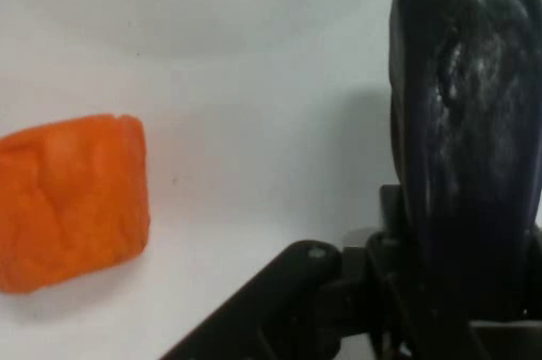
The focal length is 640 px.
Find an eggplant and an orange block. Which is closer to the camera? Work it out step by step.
Eggplant: pixel (469, 126), depth ≈ 13.1 cm
Orange block: pixel (69, 201), depth ≈ 19.7 cm
Compare the depths: 13.1 < 19.7
Answer: eggplant
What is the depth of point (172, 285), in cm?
23.0
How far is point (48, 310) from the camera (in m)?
0.23
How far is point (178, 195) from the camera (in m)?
0.23
